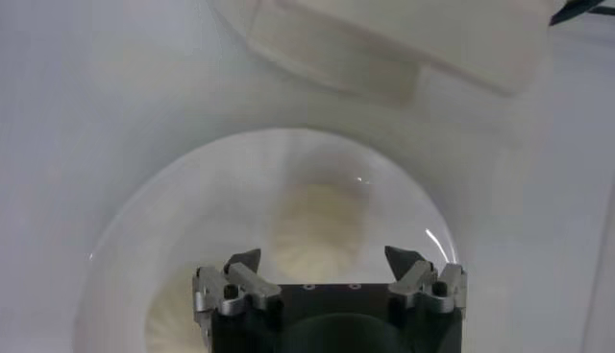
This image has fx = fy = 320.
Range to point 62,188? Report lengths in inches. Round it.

9 in

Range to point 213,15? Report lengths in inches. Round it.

10 in

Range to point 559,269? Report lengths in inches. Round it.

13 in

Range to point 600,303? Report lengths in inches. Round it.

13 in

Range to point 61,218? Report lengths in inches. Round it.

9 in

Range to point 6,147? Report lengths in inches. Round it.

9 in

